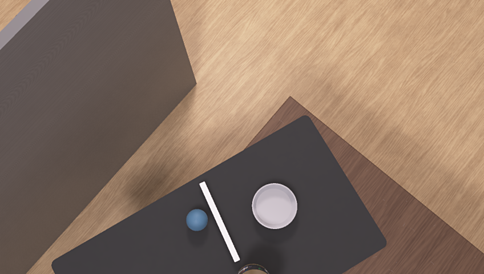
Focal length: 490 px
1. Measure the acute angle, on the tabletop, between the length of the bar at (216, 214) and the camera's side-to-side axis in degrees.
65 degrees
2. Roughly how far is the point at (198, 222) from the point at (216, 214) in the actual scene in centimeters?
3.9 centimetres
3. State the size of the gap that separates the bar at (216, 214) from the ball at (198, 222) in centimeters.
1.1 centimetres
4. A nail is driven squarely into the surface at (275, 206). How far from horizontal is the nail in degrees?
90 degrees
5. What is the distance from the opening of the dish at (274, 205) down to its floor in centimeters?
2.3 centimetres
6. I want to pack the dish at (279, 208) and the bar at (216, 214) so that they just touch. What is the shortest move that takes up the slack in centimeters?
5.8 centimetres
